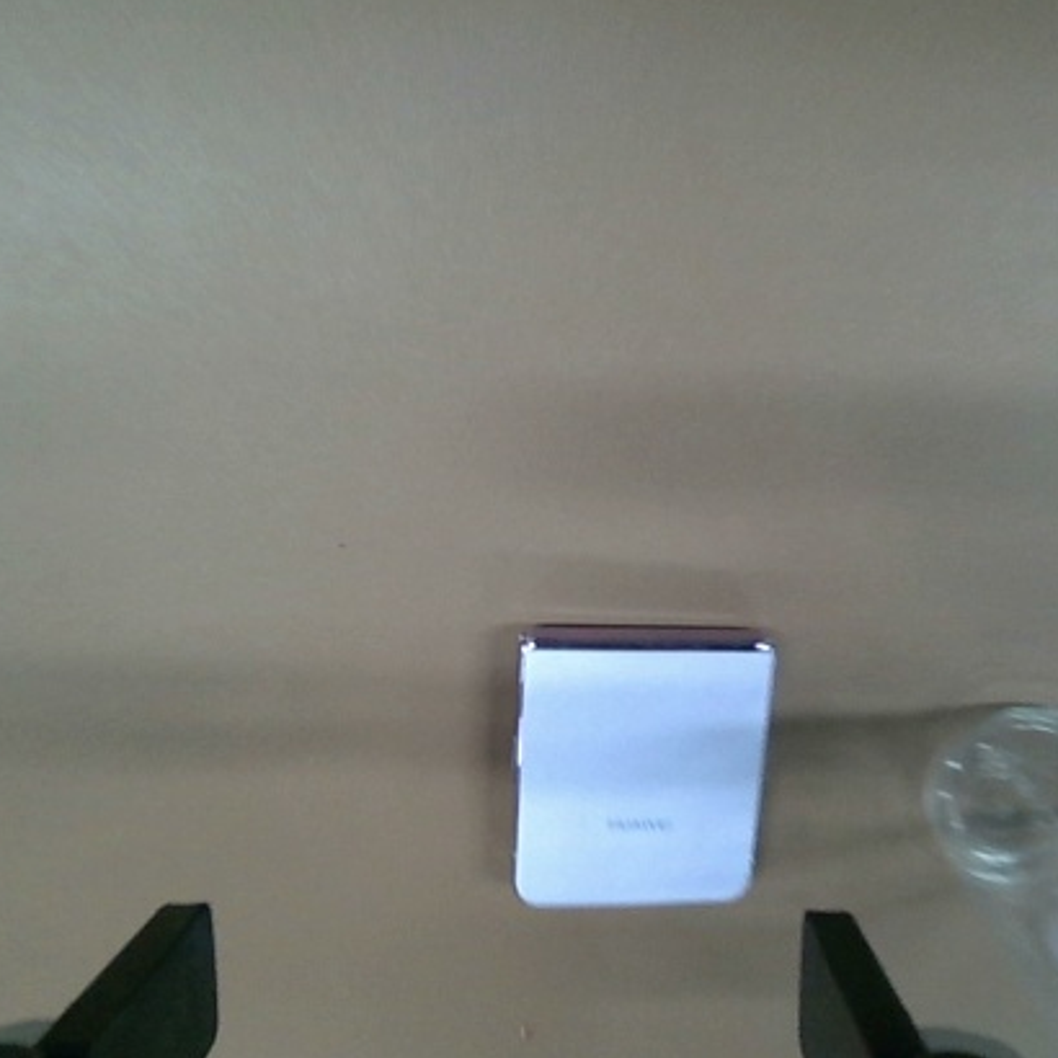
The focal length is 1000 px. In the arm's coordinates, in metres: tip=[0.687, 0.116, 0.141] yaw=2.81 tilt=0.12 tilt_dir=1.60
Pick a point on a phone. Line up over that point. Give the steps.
Phone: pixel (643, 765)
Where the gripper would land: (524, 673)
Offset right in the image ≈ 0.036 m
Offset up in the image ≈ -0.031 m
Image right, in the arm's axes = (cos(yaw), sin(yaw)) = (cos(2.81), sin(2.81)) = (-0.946, 0.326)
Image up, in the arm's axes = (-sin(yaw), cos(yaw)) = (-0.326, -0.946)
Move = offset right × image right + offset up × image up = 0.036 × (-0.946, 0.326) + (-0.031) × (-0.326, -0.946) = (-0.024, 0.041) m
Target = tip + move = (0.687, 0.116) + (-0.024, 0.041) = (0.663, 0.157) m
Length of the move = √((-0.024)² + 0.041²) = 0.048 m
Lined up already (within 0.02 m)? 0.048 ≥ 0.02, so no
